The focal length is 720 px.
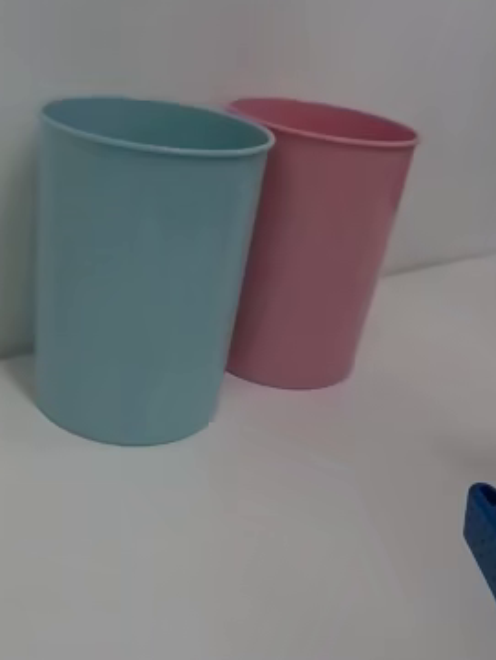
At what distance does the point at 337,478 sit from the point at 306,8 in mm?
415

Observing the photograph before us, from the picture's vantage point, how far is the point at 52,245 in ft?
1.516

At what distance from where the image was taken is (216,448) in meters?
0.524

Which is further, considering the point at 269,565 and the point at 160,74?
the point at 160,74

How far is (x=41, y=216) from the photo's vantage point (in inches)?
18.42

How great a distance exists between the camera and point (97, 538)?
1.371 ft

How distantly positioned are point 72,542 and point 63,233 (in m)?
0.190

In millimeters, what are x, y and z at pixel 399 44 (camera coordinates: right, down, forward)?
(156, -294, 738)

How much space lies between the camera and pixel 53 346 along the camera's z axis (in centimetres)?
49.3

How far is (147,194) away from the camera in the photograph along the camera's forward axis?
427 mm

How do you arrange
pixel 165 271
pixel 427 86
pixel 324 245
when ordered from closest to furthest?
pixel 165 271
pixel 324 245
pixel 427 86

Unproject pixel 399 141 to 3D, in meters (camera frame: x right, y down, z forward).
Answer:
(0.125, -0.156, 0.598)

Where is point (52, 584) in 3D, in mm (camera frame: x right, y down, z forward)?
(-104, 135, 380)

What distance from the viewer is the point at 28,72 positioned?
0.505 meters

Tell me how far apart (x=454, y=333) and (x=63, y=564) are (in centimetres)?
51.1

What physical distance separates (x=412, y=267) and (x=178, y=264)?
1.770 feet

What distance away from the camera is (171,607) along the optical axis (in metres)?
0.381

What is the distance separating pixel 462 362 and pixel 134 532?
0.403 metres

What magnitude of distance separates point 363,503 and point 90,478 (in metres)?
0.182

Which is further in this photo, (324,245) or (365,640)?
(324,245)

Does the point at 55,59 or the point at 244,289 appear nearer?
the point at 55,59

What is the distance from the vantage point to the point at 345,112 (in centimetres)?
65.6

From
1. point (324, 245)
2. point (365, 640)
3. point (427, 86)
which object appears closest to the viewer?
point (365, 640)
